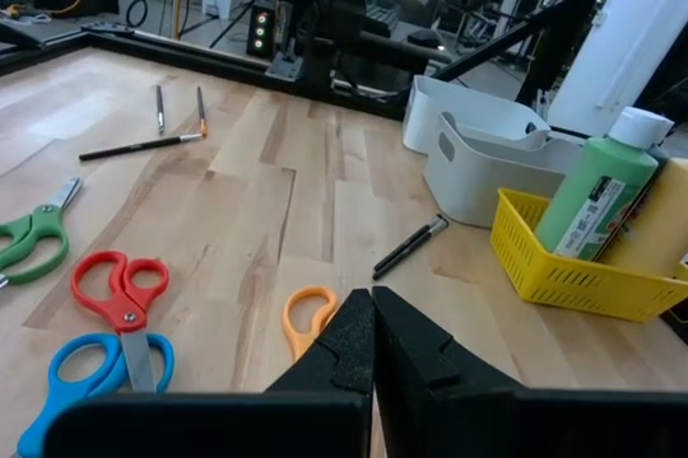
Q: With the gripper at the image centre, which of its sides is more likely to bump the scissors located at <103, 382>, left or right?
A. right
B. left
A: B. left
Q: In 'the green bottle located at <608, 177> is ___ the camera than the scissors', which phrase, farther from or closer to, would make the sentence right?
A. closer to
B. farther from
A: B. farther from
Q: The gripper is over the scissors and must go to the green bottle located at <608, 177>. Which way across the image should it move, left or right?
A. right
B. left
A: A. right
Q: Imagine wiping the image blank with a sideways stroke beginning at the left border. Does the yellow tray located at <571, 284> vanish ahead of the centre point?
A. no
B. yes
A: A. no
Q: Pushed sideways the long way to the frame's border, which border does the green bottle located at <608, 177> hit, right or left?
A. right
B. left
A: B. left
